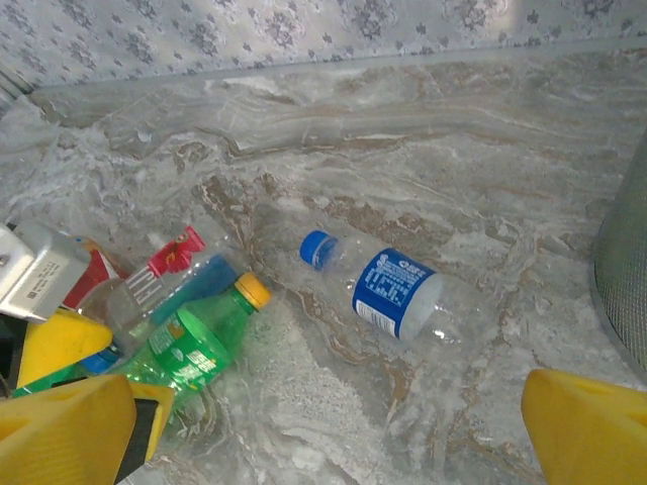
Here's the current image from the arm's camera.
Which edge of the image, left or right, is the green bottle at x=196, y=344 closer to than the gripper is?
Answer:
left
Sideways bump of the green bottle at x=196, y=344 with the gripper: trailing edge is left or right, camera view?
Answer:
right
